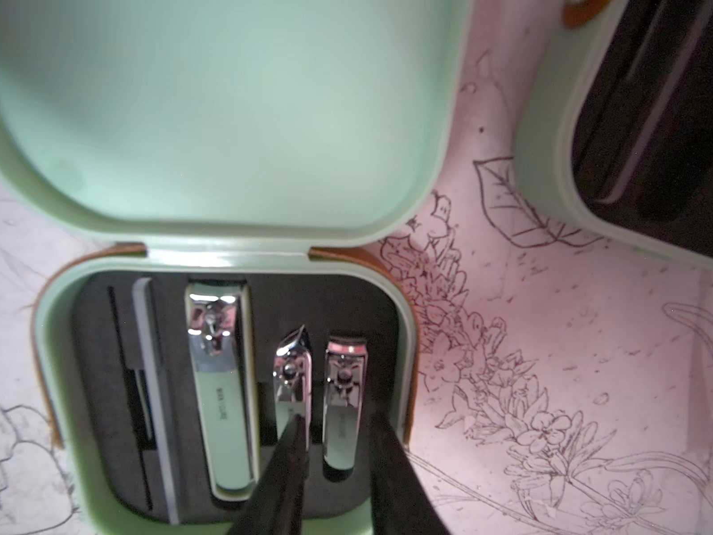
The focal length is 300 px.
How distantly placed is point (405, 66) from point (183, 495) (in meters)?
0.153

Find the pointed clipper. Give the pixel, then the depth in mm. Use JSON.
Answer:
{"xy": [292, 365], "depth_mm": 96}

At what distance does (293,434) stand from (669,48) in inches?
5.47

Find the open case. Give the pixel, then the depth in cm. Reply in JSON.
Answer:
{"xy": [212, 116], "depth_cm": 7.4}

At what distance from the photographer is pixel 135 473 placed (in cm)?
10.1

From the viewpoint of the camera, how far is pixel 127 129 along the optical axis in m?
0.072

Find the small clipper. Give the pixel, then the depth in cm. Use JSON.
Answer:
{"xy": [342, 407], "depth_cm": 10.4}

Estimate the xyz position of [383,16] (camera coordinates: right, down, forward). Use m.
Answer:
(0.007, -0.061, 0.078)

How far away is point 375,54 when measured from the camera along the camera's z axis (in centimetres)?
8.0

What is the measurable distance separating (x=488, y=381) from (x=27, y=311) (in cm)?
16.8

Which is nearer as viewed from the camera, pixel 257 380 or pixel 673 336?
pixel 257 380

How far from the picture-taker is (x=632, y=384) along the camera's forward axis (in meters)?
0.137

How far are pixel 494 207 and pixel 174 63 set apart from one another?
101 millimetres

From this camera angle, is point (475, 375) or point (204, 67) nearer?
point (204, 67)

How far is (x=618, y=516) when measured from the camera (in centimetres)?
16.4

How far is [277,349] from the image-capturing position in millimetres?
96

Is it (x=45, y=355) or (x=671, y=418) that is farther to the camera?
(x=671, y=418)

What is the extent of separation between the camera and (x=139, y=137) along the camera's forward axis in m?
0.073

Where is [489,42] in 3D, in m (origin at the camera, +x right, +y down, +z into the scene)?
(0.038, -0.060, 0.088)

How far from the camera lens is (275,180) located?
8.4 centimetres
